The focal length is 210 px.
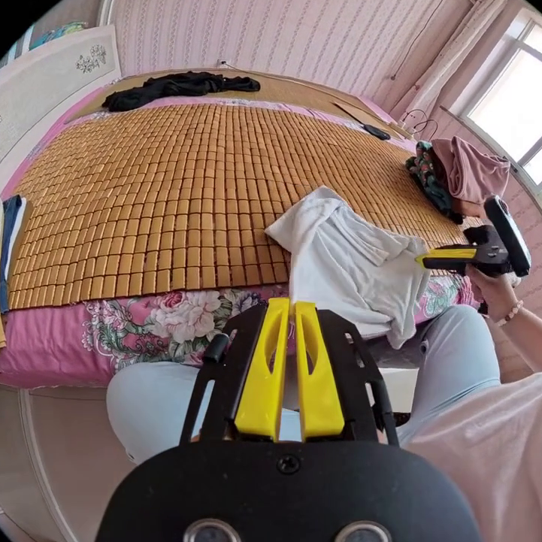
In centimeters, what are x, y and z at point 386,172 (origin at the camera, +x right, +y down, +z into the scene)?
(46.2, -42.3, 75.1)

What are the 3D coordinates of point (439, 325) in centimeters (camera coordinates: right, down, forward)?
(44.2, 13.4, 43.2)

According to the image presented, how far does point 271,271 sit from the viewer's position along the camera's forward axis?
1.286 feet

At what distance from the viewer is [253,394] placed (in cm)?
6.6

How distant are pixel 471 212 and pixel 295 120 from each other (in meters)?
0.852

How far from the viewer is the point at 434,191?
699 mm

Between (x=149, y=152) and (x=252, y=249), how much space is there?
0.468 metres

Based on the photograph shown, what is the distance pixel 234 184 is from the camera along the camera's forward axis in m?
0.503

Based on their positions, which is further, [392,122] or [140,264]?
[392,122]

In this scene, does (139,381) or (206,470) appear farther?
(139,381)

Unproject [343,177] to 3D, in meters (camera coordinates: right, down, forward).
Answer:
(0.227, -0.313, 0.638)

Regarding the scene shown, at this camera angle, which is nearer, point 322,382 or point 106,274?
point 322,382

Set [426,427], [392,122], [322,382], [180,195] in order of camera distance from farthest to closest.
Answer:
[392,122] → [180,195] → [426,427] → [322,382]

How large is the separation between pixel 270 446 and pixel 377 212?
65.6 centimetres

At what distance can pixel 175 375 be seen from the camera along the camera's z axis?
276mm

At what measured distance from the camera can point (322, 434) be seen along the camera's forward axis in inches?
2.07

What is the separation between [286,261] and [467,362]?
433 mm

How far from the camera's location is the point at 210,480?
0.036m

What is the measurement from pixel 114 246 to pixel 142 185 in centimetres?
18.6

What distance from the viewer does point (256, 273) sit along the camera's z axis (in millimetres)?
385

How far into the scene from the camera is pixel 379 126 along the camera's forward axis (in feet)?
3.748

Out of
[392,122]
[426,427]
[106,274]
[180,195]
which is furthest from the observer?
[392,122]

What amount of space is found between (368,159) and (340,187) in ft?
1.098
